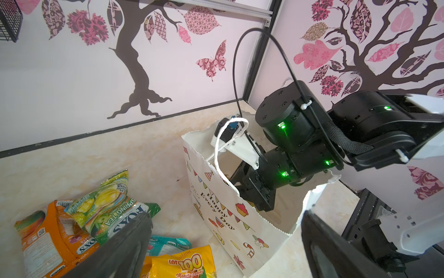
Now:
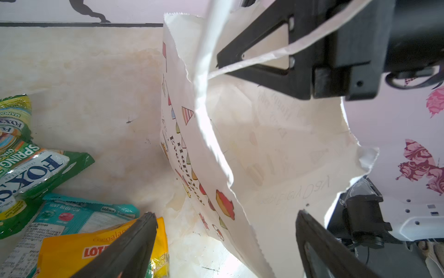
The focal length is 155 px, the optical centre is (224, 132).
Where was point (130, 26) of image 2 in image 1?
[172, 115]
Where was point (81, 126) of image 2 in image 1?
[150, 186]
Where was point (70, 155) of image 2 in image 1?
[148, 205]
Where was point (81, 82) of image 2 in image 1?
[148, 157]
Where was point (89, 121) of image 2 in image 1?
[154, 182]
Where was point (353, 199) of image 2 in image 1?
[363, 228]
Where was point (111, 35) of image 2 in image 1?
[162, 124]
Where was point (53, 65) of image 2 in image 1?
[133, 149]
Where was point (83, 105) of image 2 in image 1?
[150, 172]
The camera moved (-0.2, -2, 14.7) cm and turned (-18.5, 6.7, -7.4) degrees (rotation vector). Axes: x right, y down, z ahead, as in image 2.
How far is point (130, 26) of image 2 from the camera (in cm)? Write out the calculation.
In image 1: (172, 115)
Lens distortion: small, but non-square pixels can throw off triangulation
Depth by eye ≈ 48.3 cm
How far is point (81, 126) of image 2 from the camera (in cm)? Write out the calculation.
In image 1: (150, 186)
Lens distortion: small
With the camera's turn undone = (150, 186) rotated by (18.5, -6.7, 7.4) degrees = (127, 125)
Parallax in x = 127 - 81 = 46 px
Pixels from centre = 127 - 224 = -97 px
Depth = (focal length × move right - pixels from centre × move ahead) / parallax = (155 × (-0.2) - (-97) × 14.7) / 46 = (-31 - (-1425.9)) / 46 = 1394.9 / 46 = 30.3 cm
